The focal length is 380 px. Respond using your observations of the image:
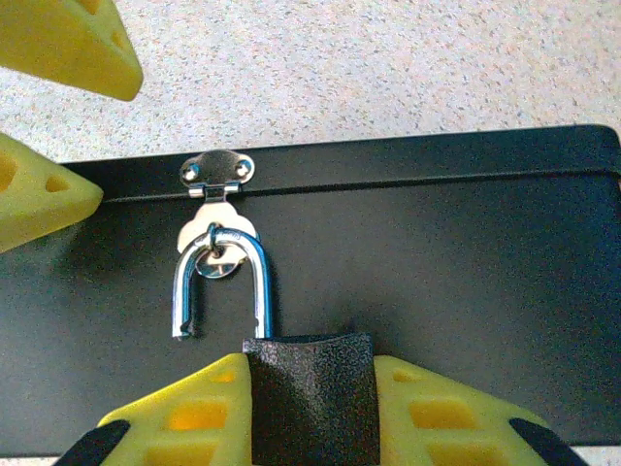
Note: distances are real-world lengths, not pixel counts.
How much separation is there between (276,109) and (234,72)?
0.058 metres

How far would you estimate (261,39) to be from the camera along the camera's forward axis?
1.155 feet

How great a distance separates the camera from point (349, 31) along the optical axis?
346 millimetres

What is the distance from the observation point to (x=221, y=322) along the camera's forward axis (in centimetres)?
10.4

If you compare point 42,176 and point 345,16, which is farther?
point 345,16

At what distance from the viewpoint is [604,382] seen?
9.3 centimetres

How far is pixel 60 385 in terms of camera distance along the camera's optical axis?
10.3cm

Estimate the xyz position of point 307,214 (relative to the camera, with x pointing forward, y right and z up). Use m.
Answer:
(0.110, -0.001, 0.007)

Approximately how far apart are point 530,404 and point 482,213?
0.050m

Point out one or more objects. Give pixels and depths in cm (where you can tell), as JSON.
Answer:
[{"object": "small metal ring", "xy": [217, 260]}, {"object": "padlock", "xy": [309, 412], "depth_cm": 7.9}, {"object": "silver hasp", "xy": [217, 172], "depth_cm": 11.2}]

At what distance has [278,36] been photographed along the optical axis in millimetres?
351

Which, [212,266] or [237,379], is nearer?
[237,379]

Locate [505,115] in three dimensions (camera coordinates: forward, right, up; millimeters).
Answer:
(309, 158, 100)

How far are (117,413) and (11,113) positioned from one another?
0.406m

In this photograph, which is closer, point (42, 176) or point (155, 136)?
point (42, 176)

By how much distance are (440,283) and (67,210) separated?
0.332 ft

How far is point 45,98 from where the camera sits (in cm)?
35.4

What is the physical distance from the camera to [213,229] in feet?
0.347
